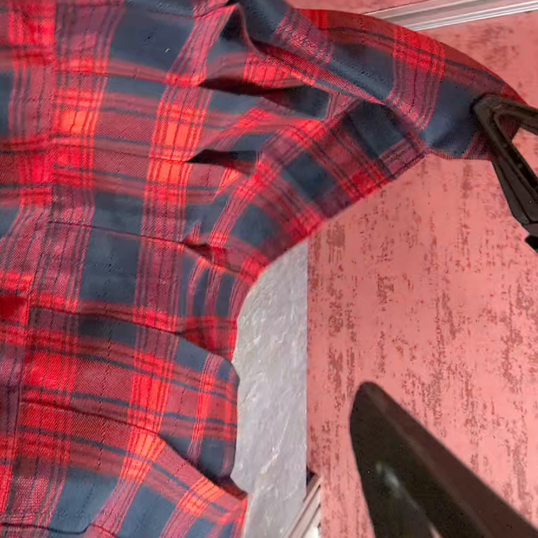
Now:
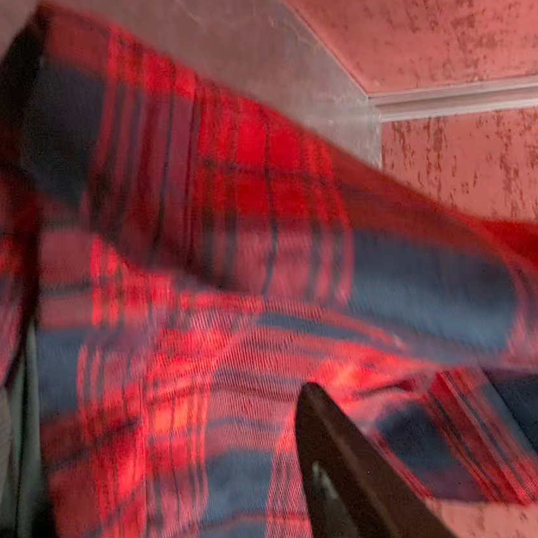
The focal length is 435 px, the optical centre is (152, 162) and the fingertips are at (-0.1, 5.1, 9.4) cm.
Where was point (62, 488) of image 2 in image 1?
[0, 173]
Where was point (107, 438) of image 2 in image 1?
[27, 146]
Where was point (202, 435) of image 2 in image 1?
[90, 150]
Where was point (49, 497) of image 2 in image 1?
out of view
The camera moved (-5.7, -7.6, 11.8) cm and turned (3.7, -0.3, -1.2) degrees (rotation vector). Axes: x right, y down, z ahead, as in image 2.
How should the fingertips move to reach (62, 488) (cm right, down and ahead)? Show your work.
Match in image 1: (0, 173)
Lens distortion: small
Without the rotation = (0, 173) rotated by (-3.7, 0.3, 1.2) degrees = (2, 198)
Disparity in y = 198 - 488 = -290 px
Pixels from centre = 198 - 162 = 36 px
Depth = (focal length × move down - pixels from centre × move ahead) / disparity = (435 × (-7.6) - 36 × 11.8) / (-290) = (-3306 - 424.8) / (-290) = -3730.8 / (-290) = 12.9 cm
Right of the camera ≈ -2.7 cm
Down from the camera ≈ 9.1 cm
Offset = (right, down, depth) - fingertips = (-2.7, 9.1, 12.9) - (-0.1, 5.1, 9.4) = (-2.6, 4.0, 3.5) cm
Would closing now pinch that exact spot? no
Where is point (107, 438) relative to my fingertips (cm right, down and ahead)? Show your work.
Match in image 1: (27, 146)
Lens distortion: small
Without the rotation = (27, 146) rotated by (-3.7, 0.3, 1.2) degrees = (30, 172)
Disparity in y = 172 - 438 = -266 px
Pixels from centre = 172 - 162 = 10 px
Depth = (focal length × move down - pixels from centre × move ahead) / disparity = (435 × (-7.6) - 10 × 11.8) / (-266) = (-3306 - 118) / (-266) = -3424 / (-266) = 12.9 cm
Right of the camera ≈ -1.3 cm
Down from the camera ≈ 7.7 cm
Offset = (right, down, depth) - fingertips = (-1.3, 7.7, 12.9) - (-0.1, 5.1, 9.4) = (-1.2, 2.6, 3.5) cm
Would closing now pinch that exact spot? no
